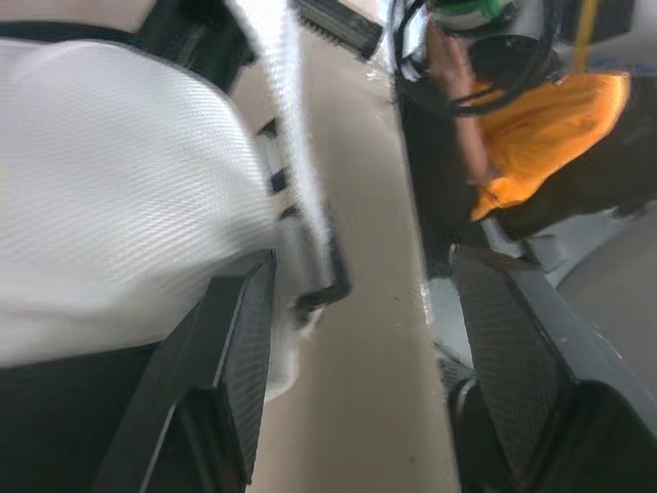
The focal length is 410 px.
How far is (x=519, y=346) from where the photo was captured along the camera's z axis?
69mm

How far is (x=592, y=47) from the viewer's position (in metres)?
0.245

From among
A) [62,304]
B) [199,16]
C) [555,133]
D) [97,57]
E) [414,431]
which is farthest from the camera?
[555,133]

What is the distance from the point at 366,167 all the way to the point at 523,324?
205 mm

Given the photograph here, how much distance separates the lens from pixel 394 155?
0.295 metres

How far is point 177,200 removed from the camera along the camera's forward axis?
0.093 metres

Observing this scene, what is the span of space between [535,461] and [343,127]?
234 millimetres

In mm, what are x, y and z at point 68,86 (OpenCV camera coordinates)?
(-59, -36, 90)

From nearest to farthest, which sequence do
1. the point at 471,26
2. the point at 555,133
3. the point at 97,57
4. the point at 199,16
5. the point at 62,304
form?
the point at 62,304
the point at 97,57
the point at 199,16
the point at 471,26
the point at 555,133

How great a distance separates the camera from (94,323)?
81mm

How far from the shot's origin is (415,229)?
0.858 ft

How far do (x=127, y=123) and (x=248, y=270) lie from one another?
0.048 meters

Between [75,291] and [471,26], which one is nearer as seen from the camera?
[75,291]

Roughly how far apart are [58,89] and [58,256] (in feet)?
0.132

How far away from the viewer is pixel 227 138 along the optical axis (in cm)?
11.5

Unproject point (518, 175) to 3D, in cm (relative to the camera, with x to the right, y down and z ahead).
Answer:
(46.5, -17.5, 99.4)

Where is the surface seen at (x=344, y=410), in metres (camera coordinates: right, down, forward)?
(0.005, 0.065, 0.160)

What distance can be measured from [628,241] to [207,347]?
0.297 m

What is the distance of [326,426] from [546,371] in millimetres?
107

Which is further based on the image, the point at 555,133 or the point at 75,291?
the point at 555,133

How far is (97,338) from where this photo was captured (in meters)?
0.081

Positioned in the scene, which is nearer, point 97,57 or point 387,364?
point 97,57

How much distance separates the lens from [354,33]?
15.4cm
